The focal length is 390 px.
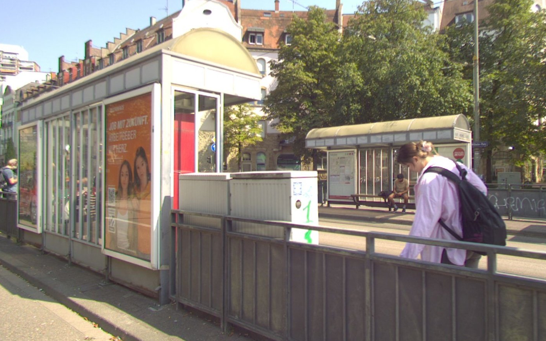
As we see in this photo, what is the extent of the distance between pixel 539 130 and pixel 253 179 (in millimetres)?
25160

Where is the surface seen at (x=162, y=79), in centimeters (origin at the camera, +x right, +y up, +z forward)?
(-113, 91, 402)

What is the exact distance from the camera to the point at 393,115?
22.7 metres

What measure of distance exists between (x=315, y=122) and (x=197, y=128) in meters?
24.9

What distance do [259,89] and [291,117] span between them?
888 inches

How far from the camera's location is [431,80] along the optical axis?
67.2 feet

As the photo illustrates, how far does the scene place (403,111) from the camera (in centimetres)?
2314

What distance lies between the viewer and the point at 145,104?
418cm

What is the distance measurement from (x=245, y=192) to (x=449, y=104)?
760 inches

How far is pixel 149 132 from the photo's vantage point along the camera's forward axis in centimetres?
409

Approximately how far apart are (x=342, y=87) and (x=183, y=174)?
20.4 metres

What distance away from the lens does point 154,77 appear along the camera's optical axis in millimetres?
4060

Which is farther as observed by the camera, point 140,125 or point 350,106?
point 350,106

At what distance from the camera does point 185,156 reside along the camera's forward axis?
14.6ft

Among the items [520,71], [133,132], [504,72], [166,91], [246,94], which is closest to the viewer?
[166,91]

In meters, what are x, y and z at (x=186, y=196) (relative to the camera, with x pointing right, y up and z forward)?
(-0.97, -0.28, 4.44)

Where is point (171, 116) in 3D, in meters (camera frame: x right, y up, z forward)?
(-1.05, 0.55, 4.09)

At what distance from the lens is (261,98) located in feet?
16.5

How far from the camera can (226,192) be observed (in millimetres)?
3407

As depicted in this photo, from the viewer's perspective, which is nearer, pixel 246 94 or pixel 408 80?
pixel 246 94

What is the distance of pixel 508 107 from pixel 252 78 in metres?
21.2

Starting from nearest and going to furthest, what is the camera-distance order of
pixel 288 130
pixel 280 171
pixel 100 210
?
pixel 280 171, pixel 100 210, pixel 288 130

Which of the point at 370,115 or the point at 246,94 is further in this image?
the point at 370,115
